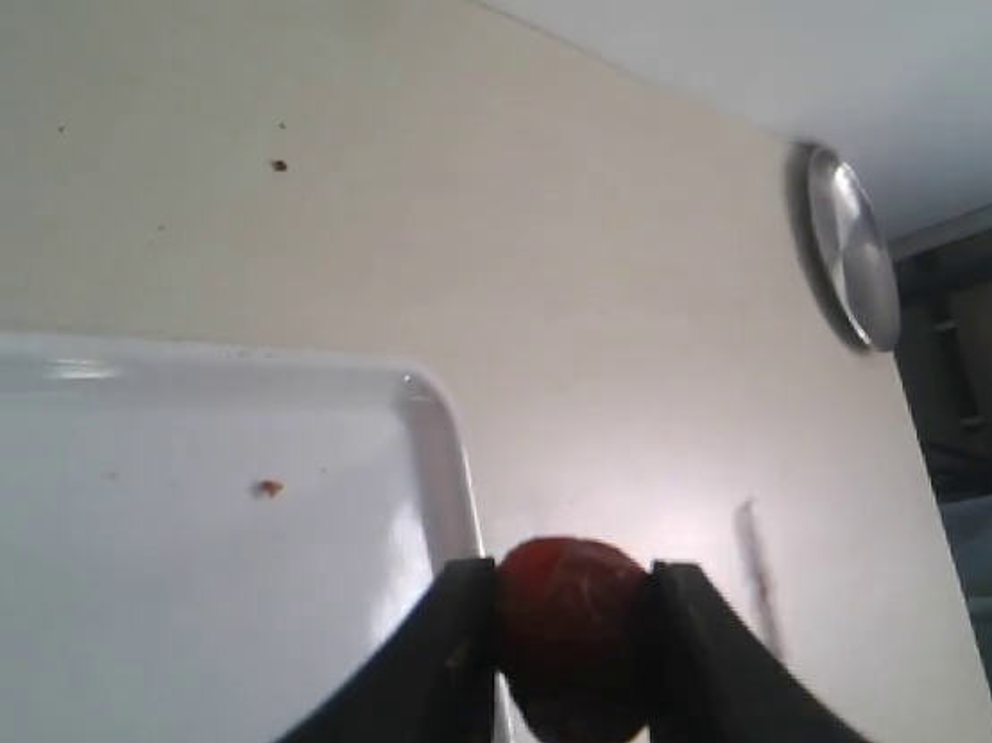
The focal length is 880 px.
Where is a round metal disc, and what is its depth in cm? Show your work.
Pixel: (853, 251)
Opposite edges: (813, 150), (890, 349)
Span in pixels = √((890 - 813)² + (349 - 150)²) = 213 px
Real span ≈ 20.1 cm
Depth = focal length × real span / span in pixels = 880 × 20.1 / 213 = 83.0 cm
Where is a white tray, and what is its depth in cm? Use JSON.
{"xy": [185, 609], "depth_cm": 25.1}
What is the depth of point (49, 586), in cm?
22.5
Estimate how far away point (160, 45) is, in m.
0.29
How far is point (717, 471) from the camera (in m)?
0.53
